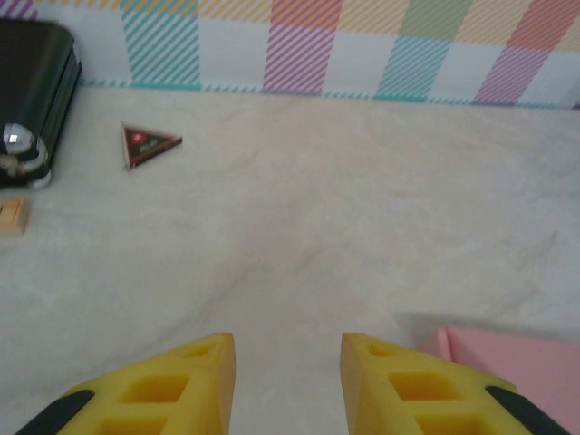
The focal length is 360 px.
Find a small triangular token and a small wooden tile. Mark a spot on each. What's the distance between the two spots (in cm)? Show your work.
Small triangular token: at (143, 144), depth ≈ 37.5 cm
Small wooden tile: at (14, 208), depth ≈ 29.7 cm
Gap across the image ≈ 10.5 cm
Depth gap = 37.5 - 29.7 = 7.8 cm
Distance = √(gap across the image² + depth gap²) = √(10.5² + 7.8²) = 13.1 cm
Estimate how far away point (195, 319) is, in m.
0.273
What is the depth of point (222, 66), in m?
0.468
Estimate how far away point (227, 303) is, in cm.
28.6
